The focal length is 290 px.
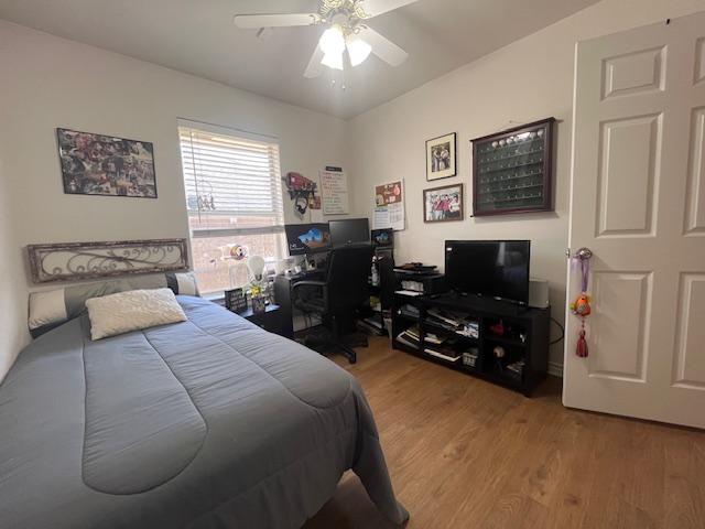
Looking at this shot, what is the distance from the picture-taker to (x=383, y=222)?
3.24 m

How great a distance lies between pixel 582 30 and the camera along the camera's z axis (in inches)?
71.8

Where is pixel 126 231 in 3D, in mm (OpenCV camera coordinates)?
(-1684, -242, 2125)

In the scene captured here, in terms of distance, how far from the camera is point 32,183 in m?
1.81

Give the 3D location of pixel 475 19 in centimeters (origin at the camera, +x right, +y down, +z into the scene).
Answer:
(80, -160, 186)

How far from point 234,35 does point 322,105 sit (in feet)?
4.11

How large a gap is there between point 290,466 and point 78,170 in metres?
2.37

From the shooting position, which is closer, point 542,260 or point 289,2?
point 289,2

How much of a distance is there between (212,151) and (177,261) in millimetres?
1032

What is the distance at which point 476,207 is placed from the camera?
2.40 m

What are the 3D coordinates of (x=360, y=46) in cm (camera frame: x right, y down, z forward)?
(5, -124, 163)

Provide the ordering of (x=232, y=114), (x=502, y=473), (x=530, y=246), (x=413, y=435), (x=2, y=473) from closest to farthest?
(x=2, y=473) → (x=502, y=473) → (x=413, y=435) → (x=530, y=246) → (x=232, y=114)

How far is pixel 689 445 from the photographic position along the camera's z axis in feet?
4.58

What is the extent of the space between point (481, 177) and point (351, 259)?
4.13 feet

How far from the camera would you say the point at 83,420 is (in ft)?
2.60

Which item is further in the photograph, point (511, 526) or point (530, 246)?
point (530, 246)

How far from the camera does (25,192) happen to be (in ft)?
5.86

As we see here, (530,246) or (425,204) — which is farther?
(425,204)

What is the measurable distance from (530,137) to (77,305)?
3232 millimetres

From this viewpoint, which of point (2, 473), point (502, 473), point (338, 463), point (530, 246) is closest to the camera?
point (2, 473)

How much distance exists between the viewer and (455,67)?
244cm

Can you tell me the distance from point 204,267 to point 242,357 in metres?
1.74

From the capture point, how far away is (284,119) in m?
2.96
